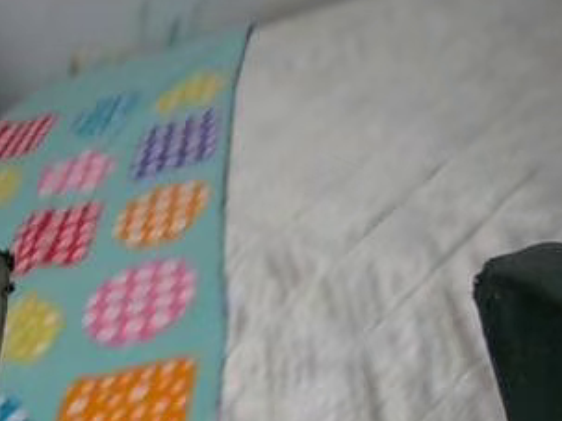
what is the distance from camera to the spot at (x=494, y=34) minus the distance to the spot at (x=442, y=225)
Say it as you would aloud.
three hundred fourteen millimetres
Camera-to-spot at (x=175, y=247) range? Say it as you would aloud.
eight hundred fifty-nine millimetres
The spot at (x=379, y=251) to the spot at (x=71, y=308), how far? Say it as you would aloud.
three hundred thirty-eight millimetres
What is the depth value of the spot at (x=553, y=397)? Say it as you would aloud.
eighty-eight millimetres
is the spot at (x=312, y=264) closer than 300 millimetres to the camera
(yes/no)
no
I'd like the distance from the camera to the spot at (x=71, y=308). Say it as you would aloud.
eight hundred fifteen millimetres
